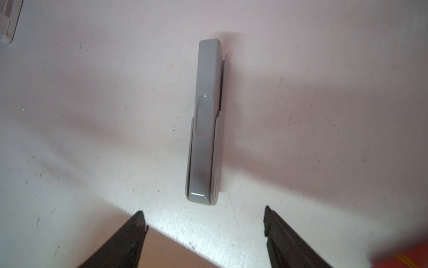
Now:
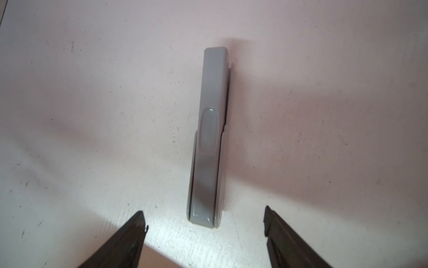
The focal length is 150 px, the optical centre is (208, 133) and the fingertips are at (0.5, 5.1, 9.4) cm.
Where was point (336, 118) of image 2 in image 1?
[324, 102]
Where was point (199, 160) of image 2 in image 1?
[195, 143]
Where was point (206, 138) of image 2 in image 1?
[202, 123]
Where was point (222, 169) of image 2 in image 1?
[217, 152]
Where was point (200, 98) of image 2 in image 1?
[196, 86]
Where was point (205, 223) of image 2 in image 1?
[203, 201]
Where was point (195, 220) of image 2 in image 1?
[193, 199]
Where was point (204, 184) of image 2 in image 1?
[200, 165]
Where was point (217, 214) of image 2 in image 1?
[212, 192]
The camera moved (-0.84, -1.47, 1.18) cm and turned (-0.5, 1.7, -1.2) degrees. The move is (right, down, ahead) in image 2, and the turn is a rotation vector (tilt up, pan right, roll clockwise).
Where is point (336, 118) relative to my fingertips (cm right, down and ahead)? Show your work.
Match in image 1: (324, 102)
Lens distortion: small
Corrected for the turn = (324, 102) rotated by (0.5, -1.7, 1.2) degrees = (318, 104)
Parallax in x = 318 - 336 = -18 px
Pixels from centre = 318 - 208 = 110 px
Depth = (focal length * move right - pixels from centre * move ahead) / parallax = (150 * (-0.84) - 110 * 1.18) / (-18) = (-126 - 129.8) / (-18) = -255.8 / (-18) = 14.2 cm
Right of the camera = (x - centre x) * depth / focal length = (336 - 208) * 14.2 / 150 = 12.1 cm
Down from the camera = (y - centre y) * depth / focal length = (118 - 133) * 14.2 / 150 = -1.4 cm
From the fingertips = (right, down, depth) - fingertips = (12.1, -1.4, 14.2) - (0.5, 5.1, 9.4) = (11.6, -6.5, 4.8) cm
If I closed now, would that point be between the fingertips? no
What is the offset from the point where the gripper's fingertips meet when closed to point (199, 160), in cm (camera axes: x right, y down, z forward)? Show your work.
Match in image 1: (195, 143)
Lens distortion: small, but non-square pixels can throw off triangulation
Estimated depth ≈ 12.6 cm
Right of the camera ≈ -0.8 cm
Down from the camera ≈ 2.1 cm
From the fingertips = (right, down, depth) - fingertips = (-0.8, 2.1, 12.6) - (0.5, 5.1, 9.4) = (-1.3, -3.0, 3.2) cm
If I closed now, would that point be between the fingertips? no
